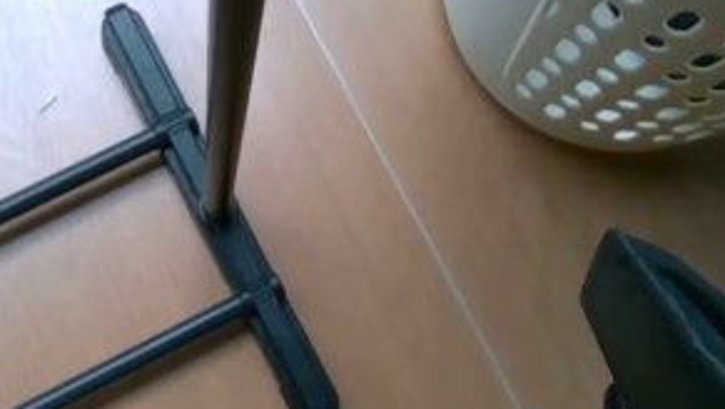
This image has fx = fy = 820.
**Question:** Depth estimate for point x=651, y=21, please. A rough figure will do.
**Answer:** 53 cm.

**Question:** Tell me how far into the scene point x=83, y=275 sits, measured from the camera. A rough figure will do.
**Answer:** 69 cm.

**Question:** what is distance of point x=564, y=295 to the camera
A rough figure will do.
**Answer:** 75 cm.

